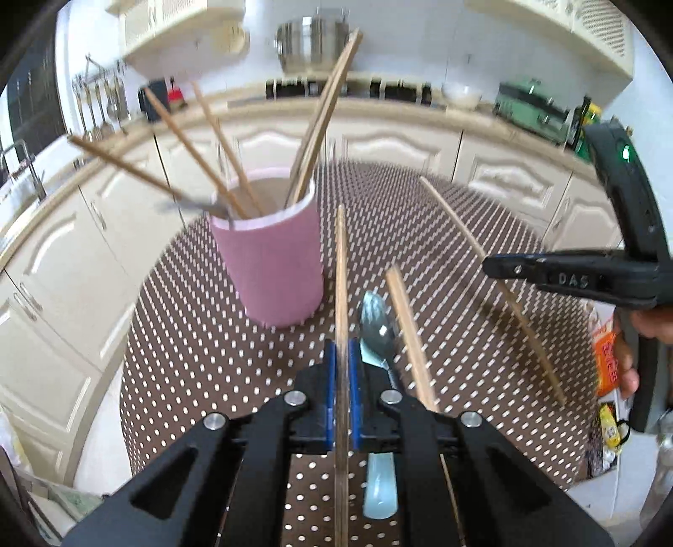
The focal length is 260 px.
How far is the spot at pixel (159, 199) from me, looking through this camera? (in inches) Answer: 35.1in
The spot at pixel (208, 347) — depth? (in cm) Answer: 19.6cm
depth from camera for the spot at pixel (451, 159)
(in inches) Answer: 24.5in
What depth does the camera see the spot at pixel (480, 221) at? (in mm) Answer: 329mm
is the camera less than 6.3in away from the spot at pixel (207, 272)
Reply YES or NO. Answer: NO
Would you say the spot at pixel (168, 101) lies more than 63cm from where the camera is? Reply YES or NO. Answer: YES
